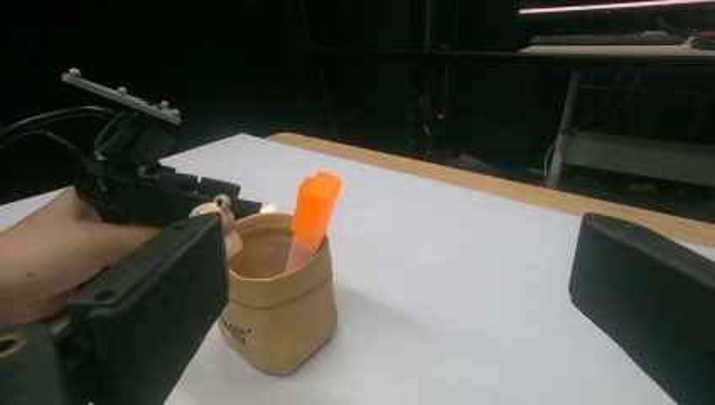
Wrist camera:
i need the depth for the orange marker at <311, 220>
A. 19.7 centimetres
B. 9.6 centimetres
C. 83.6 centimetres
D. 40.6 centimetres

A

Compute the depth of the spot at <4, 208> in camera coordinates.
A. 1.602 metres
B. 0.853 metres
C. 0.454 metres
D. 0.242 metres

C

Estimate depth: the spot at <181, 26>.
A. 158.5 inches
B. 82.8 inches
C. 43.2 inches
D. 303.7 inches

C

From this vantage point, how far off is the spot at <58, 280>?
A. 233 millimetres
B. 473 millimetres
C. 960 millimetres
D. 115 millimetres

A

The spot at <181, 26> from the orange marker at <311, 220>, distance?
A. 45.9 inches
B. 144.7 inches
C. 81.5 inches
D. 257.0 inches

A

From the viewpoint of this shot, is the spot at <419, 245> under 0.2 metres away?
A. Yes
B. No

B

